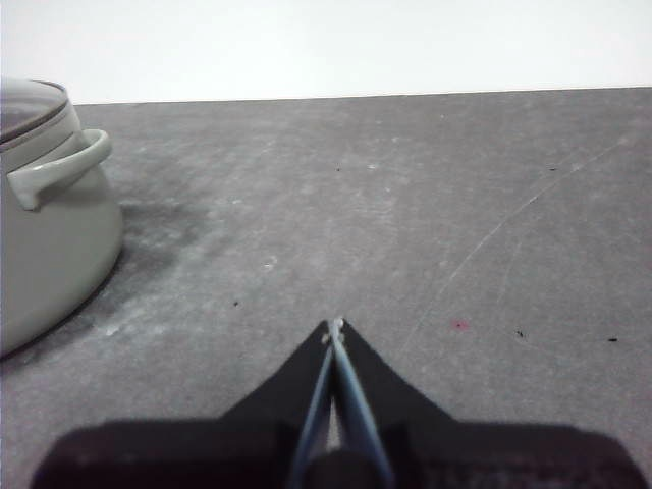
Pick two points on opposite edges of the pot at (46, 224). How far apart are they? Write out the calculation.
Physical size ≈ 17.9 cm
Opposite edges: (61, 87), (61, 320)
Size in the image = 320 − 87 = 233 px
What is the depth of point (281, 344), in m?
0.303
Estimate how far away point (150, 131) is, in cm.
70.6
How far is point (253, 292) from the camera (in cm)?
35.0
